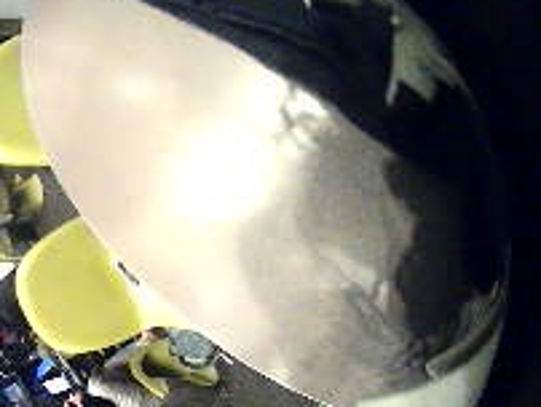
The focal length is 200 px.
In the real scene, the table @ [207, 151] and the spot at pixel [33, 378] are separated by 2715 millimeters, point to point.
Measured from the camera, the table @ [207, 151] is 104 millimeters away.
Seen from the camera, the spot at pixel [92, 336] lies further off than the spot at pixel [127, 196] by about 240 millimeters.
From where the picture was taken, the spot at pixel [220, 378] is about 1132 millimeters away.
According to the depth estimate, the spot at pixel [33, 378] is 454 millimeters from the camera.
